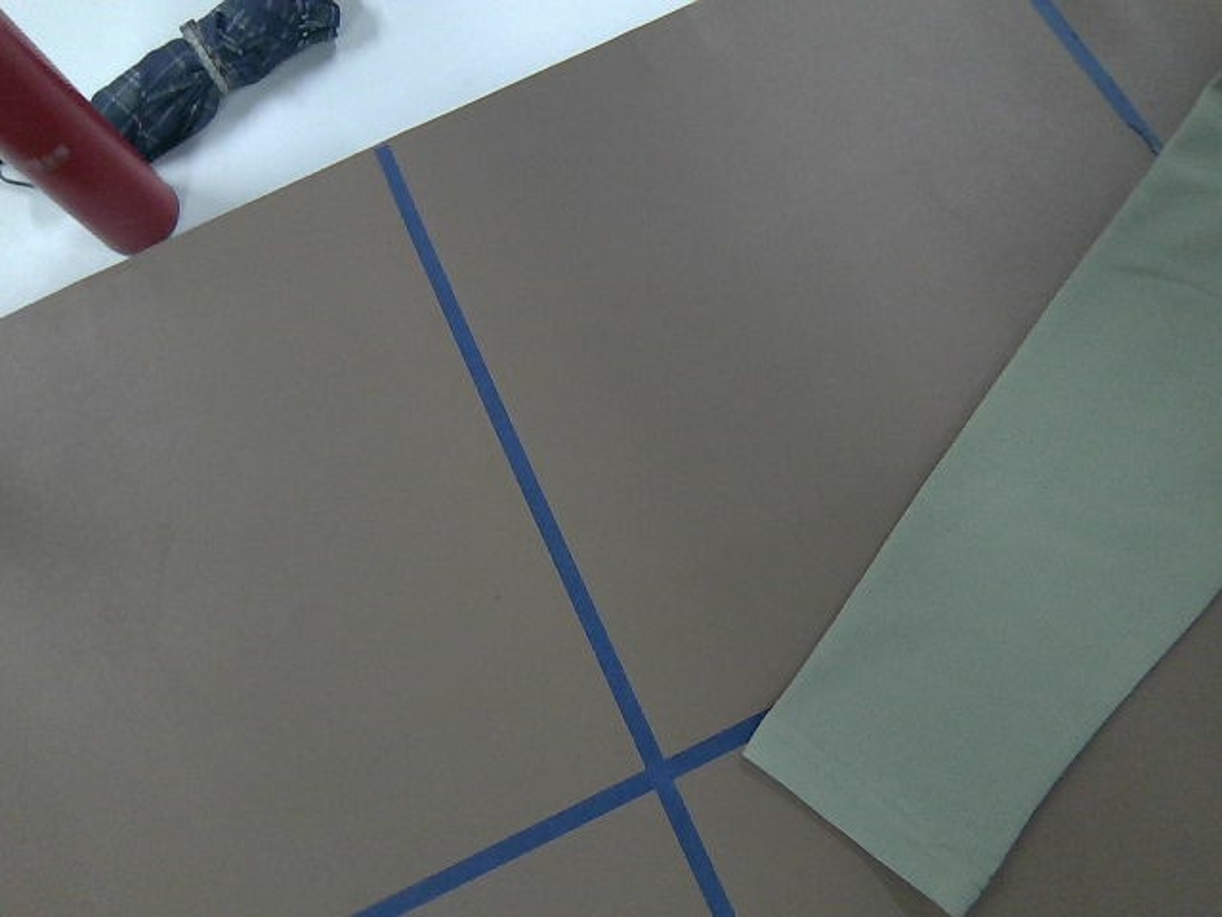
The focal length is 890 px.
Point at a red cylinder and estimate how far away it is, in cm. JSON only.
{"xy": [58, 138], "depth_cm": 55.6}
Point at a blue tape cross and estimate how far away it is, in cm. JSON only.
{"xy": [659, 774], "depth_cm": 43.3}
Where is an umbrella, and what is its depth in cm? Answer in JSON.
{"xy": [167, 96], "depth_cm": 64.9}
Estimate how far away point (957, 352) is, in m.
0.479
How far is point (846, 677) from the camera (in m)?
0.437
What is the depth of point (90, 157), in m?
0.578
